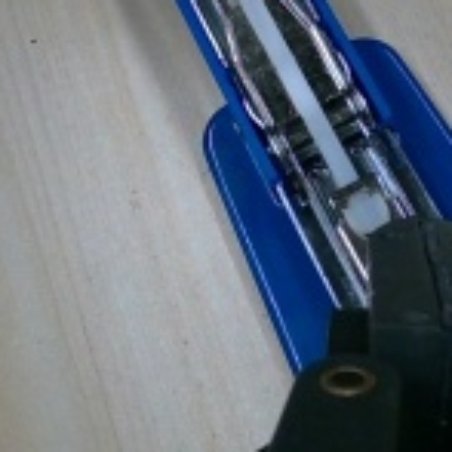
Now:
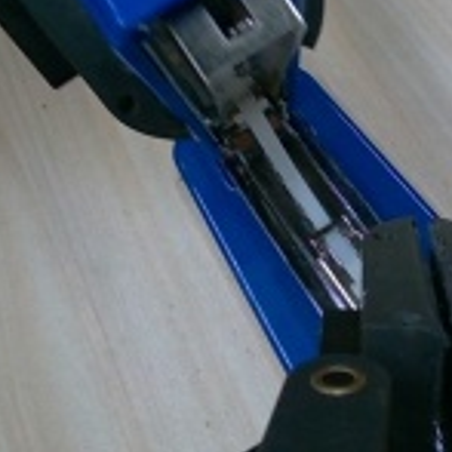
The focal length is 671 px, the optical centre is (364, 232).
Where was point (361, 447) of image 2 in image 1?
on the gripper
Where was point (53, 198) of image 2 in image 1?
[39, 170]
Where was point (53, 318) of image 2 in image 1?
[31, 335]
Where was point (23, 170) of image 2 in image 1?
[1, 126]
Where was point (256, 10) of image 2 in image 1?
moved
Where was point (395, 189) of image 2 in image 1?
out of view
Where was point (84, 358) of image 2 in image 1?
[68, 395]
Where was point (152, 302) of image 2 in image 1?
[160, 333]
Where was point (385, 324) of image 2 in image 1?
on the gripper
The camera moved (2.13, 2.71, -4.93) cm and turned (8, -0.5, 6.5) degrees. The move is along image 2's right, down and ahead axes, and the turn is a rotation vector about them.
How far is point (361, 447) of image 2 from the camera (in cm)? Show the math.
Same point in image 1: it moves with the camera, so can't triangulate
Depth by eye ≈ 6.1 cm
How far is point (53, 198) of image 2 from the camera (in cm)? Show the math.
Same point in image 1: (39, 170)
Lens distortion: small
Without the rotation = (39, 170) rotated by (-8, 0.5, -6.5) degrees = (46, 300)
Shift in y = 300 - 198 = 102 px
Pixels from centre = 300 - 232 = 68 px
Depth = (focal length * move down - pixels from centre * move ahead) / shift = (671 * 2.71 - 68 * (-4.93)) / 102 = (1818.41 - (-335.24)) / 102 = 2153.65 / 102 = 21.1 cm
